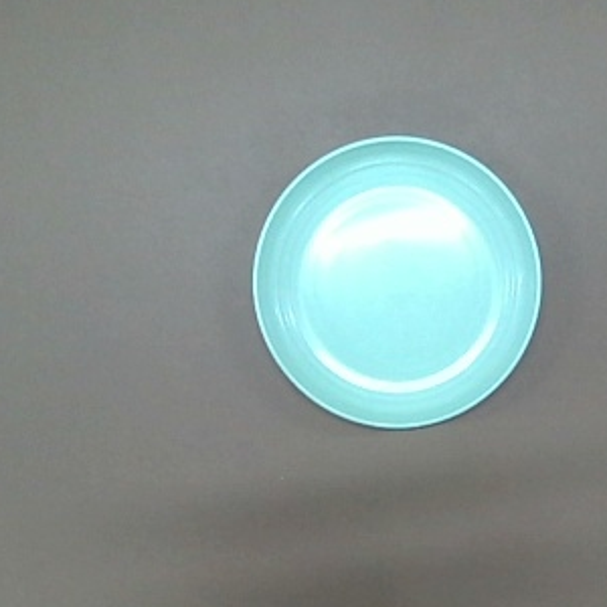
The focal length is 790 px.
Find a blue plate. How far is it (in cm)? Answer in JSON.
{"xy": [399, 257], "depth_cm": 55.3}
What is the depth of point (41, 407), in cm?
57.2
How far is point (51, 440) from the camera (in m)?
0.576
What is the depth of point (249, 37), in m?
0.535
